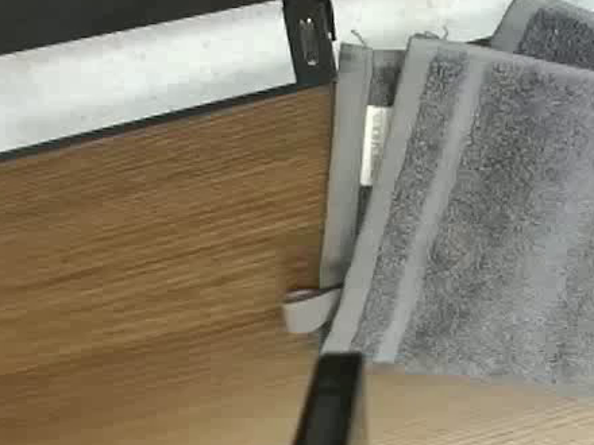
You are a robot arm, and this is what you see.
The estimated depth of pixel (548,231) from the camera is 45 centimeters.
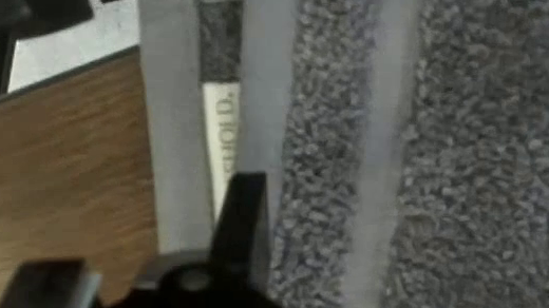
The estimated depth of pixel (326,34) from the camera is 16 centimeters.
